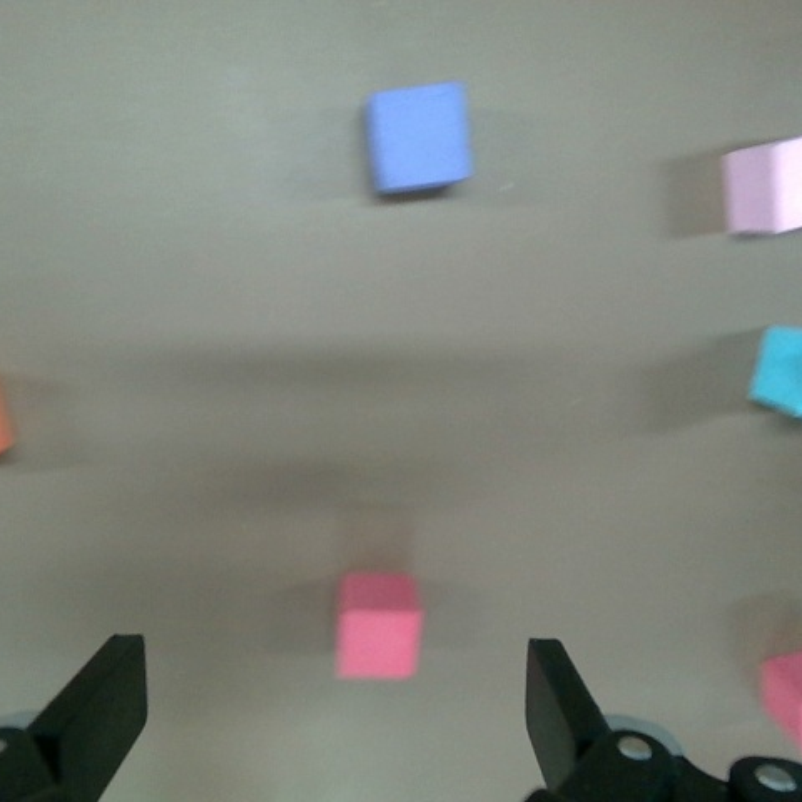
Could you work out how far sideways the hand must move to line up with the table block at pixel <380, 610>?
Right by 10 mm.
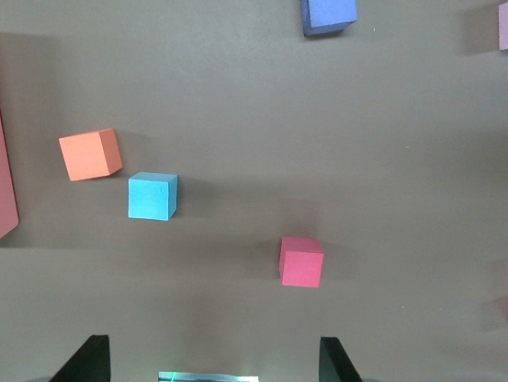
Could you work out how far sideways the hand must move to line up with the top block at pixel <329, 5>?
Right by 123 mm.
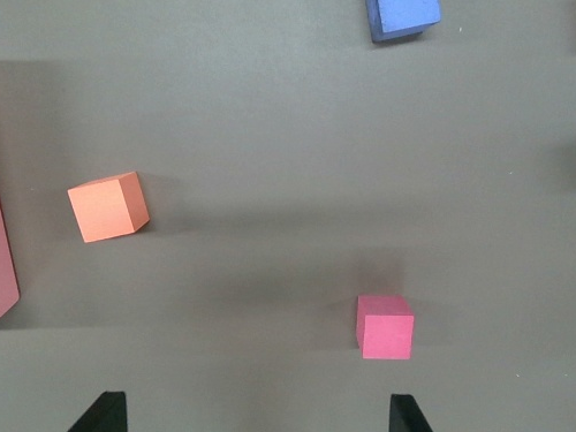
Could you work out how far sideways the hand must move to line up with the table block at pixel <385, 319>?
Right by 125 mm.
